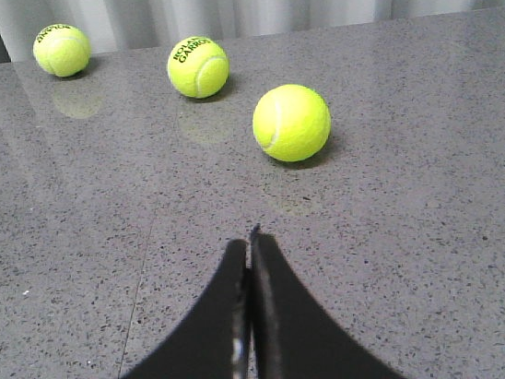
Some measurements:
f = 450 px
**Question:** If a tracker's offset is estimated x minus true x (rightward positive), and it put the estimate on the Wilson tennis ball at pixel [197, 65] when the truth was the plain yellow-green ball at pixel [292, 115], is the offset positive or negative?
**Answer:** negative

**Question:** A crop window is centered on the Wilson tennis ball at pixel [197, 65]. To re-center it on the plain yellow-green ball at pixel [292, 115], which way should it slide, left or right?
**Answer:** right

